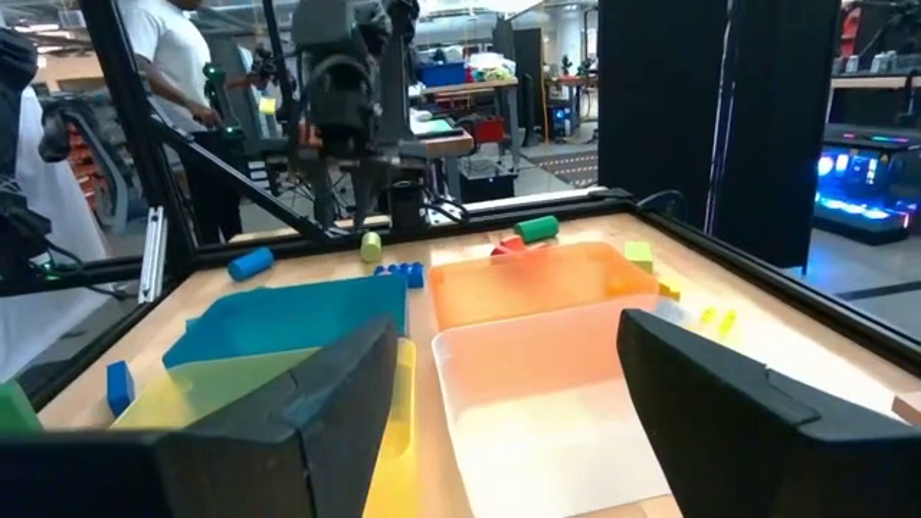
> If the camera were level and pointing due south, would the teal plastic tray at pixel (266, 321) be toward the east or west?
East
> If I pad the canvas so the green brick at pixel (23, 412) ends up centred, which side needs no padding, right or left?
Right
> Taking the gripper as zero, is the green brick at pixel (23, 412)'s sideways error toward the camera's right or left?
Left
